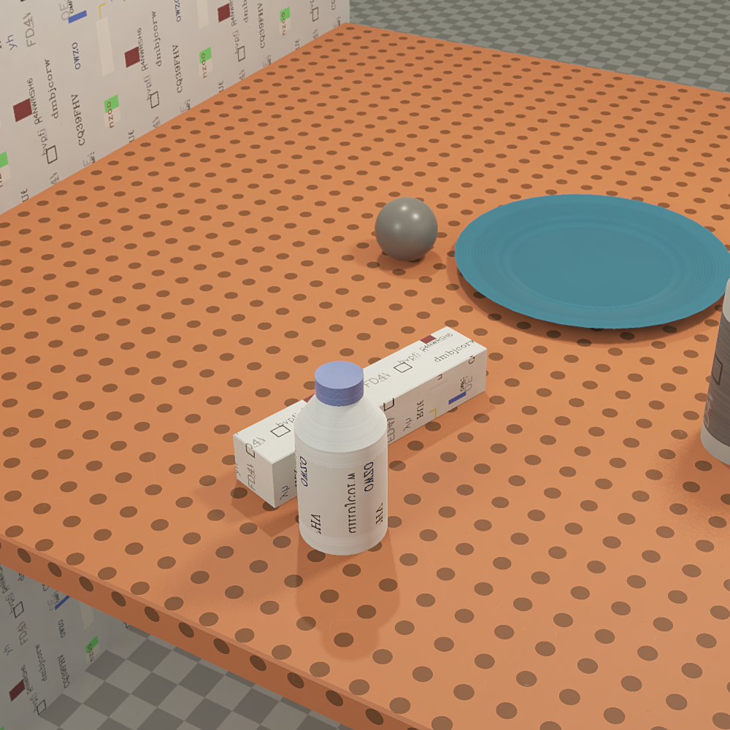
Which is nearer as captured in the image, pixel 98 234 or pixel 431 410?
pixel 431 410

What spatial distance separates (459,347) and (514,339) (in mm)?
95

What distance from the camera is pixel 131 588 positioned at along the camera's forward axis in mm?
776

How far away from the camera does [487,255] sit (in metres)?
1.102

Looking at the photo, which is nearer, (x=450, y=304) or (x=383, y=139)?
(x=450, y=304)

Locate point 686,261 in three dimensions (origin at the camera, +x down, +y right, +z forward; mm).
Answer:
(-91, 283, 1093)

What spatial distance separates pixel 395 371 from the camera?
35.47 inches

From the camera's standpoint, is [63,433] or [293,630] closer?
[293,630]

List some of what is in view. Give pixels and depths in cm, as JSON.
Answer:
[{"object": "box", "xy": [392, 385], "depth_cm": 88.7}, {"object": "plate", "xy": [593, 260], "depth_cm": 110.5}]

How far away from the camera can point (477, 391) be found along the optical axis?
941 millimetres

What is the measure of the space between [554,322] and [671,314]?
9.8 centimetres

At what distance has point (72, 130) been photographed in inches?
49.53

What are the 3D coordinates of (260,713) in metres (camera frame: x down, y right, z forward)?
(0.419, -0.126, 1.491)

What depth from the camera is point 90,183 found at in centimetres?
125.8

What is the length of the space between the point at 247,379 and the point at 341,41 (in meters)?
0.767

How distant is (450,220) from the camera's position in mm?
1181

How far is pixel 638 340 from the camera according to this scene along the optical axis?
1.004 metres

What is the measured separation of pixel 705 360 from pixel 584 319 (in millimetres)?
101
